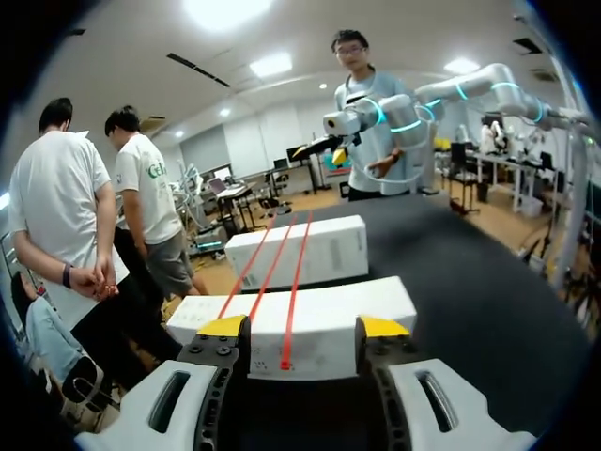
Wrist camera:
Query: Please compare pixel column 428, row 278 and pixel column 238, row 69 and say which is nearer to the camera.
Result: pixel column 428, row 278
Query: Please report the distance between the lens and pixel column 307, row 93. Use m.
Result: 3.82
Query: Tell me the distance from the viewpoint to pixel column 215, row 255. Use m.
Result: 2.42
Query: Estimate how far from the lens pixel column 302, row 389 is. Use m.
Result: 0.19
